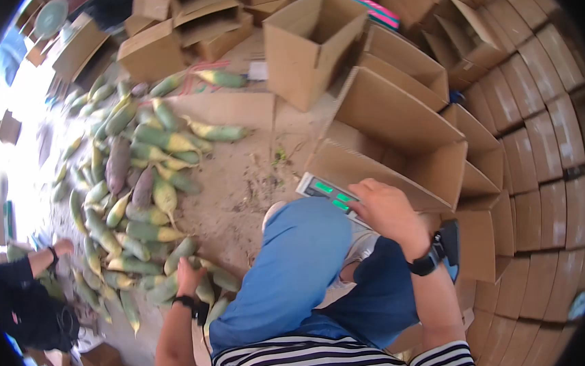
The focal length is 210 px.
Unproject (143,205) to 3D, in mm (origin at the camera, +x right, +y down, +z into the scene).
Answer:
(-479, 73, 550)

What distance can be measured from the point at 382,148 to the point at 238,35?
2.561ft

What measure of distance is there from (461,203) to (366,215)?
0.563 meters

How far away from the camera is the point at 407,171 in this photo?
2.065 ft

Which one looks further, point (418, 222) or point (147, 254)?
point (147, 254)

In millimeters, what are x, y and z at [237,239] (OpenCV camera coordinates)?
(-186, 193, 686)

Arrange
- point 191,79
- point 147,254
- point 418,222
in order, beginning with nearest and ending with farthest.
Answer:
point 418,222 < point 147,254 < point 191,79

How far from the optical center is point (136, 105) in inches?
25.39

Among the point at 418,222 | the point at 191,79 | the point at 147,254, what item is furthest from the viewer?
the point at 191,79

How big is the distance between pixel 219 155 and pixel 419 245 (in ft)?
2.188

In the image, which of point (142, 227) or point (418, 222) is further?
point (142, 227)

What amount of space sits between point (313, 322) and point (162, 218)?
22.60 inches

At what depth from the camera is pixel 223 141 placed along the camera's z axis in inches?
28.20

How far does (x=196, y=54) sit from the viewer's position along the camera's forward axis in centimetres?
79.8

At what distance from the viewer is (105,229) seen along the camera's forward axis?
51.1 centimetres

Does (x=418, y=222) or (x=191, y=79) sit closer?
(x=418, y=222)

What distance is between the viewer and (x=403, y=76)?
0.515 metres

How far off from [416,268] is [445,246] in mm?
55

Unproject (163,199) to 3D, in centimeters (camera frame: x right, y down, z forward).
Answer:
(-43.1, 5.5, 60.5)

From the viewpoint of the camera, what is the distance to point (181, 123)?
678 millimetres

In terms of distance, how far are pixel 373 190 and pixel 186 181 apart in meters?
0.597

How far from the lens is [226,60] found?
0.801m

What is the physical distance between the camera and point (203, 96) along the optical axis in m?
0.705
